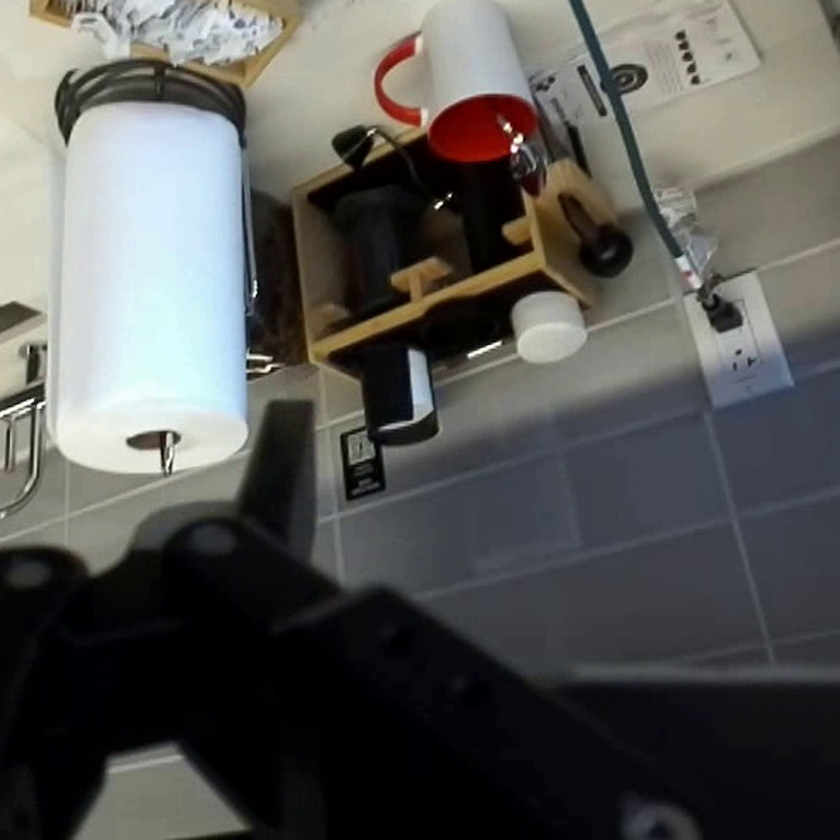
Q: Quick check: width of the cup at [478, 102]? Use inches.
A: 4.7 in
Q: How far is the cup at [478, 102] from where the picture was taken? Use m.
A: 0.838 m
